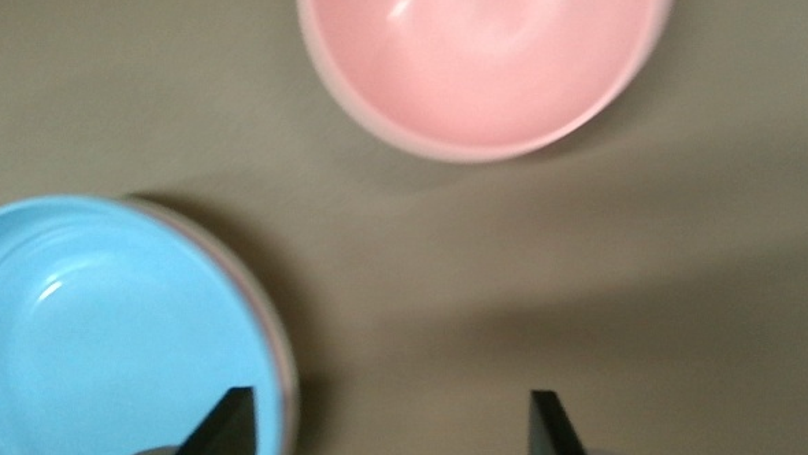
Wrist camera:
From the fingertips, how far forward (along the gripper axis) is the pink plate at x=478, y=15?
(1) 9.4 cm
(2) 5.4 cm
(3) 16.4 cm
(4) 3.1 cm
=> 1
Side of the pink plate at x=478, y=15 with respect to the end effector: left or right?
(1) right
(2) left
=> 1
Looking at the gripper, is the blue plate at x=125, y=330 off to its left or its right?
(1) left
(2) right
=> 1
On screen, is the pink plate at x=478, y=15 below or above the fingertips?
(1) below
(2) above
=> 2
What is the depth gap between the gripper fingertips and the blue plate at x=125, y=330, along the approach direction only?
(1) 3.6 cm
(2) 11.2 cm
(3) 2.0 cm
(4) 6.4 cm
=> 2
